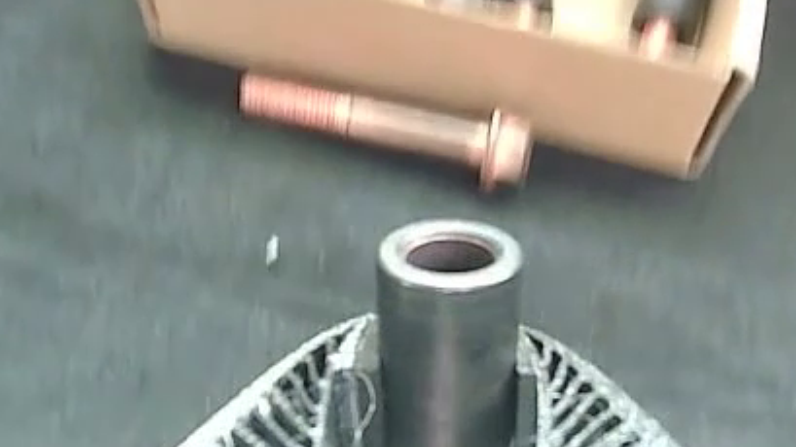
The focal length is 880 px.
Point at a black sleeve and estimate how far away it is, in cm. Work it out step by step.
Pixel: (450, 364)
Endpoints: (380, 366), (516, 366)
Apparent size = 516 - 380 = 136 px
Real size ≈ 1.8 cm
Depth = focal length * real size / apparent size = 880 * 1.8 / 136 = 11.6 cm
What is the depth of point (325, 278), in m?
0.208
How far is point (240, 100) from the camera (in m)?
0.232
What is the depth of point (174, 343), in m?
0.198
